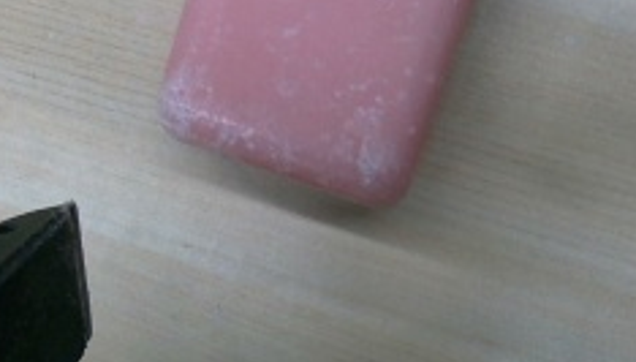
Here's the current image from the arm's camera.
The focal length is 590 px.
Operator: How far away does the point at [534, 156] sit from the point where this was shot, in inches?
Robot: About 5.3 inches.
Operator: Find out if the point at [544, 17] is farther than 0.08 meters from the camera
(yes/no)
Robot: Yes.
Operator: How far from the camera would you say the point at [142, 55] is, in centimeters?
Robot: About 14.5 centimeters.
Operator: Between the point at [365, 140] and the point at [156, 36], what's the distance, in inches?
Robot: About 2.6 inches.
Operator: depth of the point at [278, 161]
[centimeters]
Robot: About 11.2 centimeters.
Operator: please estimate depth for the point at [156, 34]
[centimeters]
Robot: About 14.4 centimeters.
